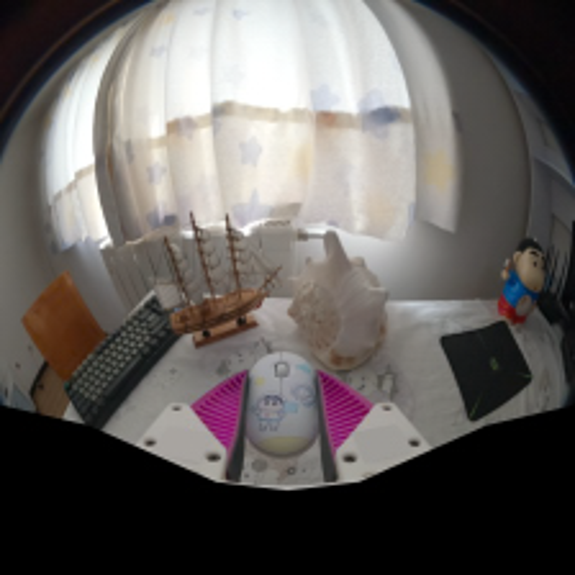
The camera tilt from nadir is 55 degrees.
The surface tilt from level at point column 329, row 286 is 53 degrees.
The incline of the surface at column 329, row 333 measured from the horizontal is 75 degrees.
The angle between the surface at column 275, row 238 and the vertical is 12 degrees.
